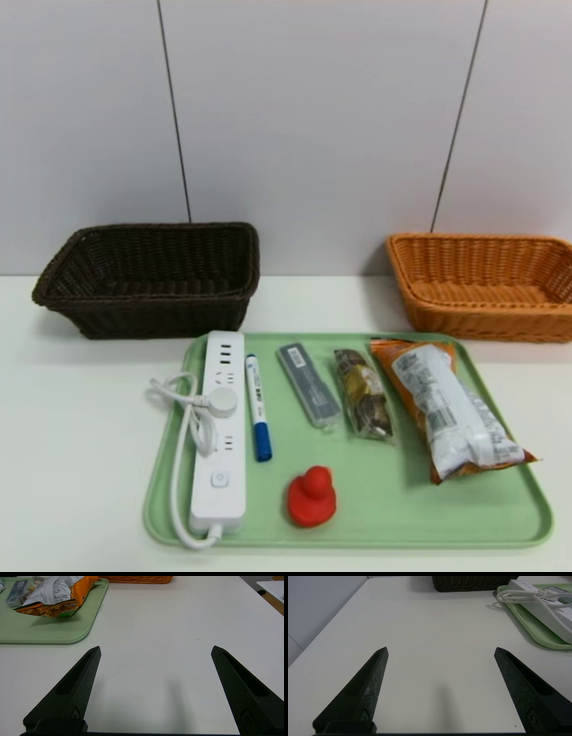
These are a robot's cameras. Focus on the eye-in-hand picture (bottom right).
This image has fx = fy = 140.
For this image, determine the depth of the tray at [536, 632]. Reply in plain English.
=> From where the picture was taken, the tray at [536, 632] is about 27.6 centimeters away.
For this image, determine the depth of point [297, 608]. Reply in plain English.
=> From where the picture was taken, point [297, 608] is about 27.3 centimeters away.
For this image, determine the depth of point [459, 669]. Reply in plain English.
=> From where the picture was taken, point [459, 669] is about 22.5 centimeters away.
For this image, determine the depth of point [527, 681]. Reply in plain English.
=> From where the picture was taken, point [527, 681] is about 8.1 centimeters away.
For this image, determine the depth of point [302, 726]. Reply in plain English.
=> From where the picture was taken, point [302, 726] is about 17.5 centimeters away.
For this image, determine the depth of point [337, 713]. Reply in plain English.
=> From where the picture was taken, point [337, 713] is about 6.3 centimeters away.
